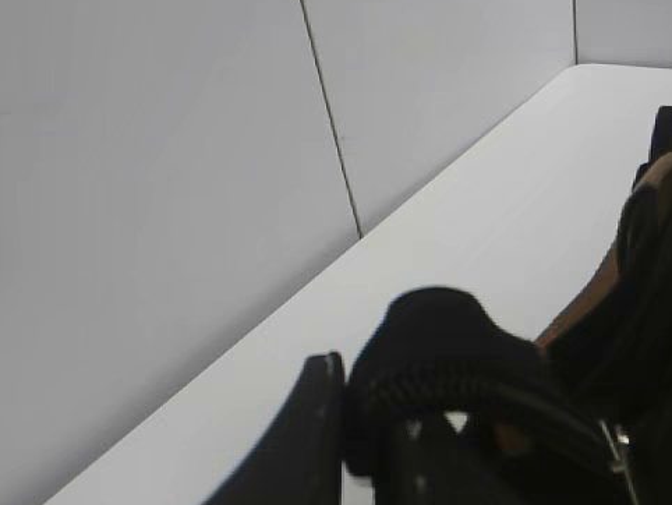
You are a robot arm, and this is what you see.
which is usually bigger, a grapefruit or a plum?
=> a grapefruit
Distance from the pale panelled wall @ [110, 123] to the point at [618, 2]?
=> Around 0.573 m
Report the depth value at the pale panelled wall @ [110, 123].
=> Around 0.441 m
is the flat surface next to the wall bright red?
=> no, it's white.
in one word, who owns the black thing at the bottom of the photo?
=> unknown
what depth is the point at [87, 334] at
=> Around 0.464 m
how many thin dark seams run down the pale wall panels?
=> there are two dark seams.
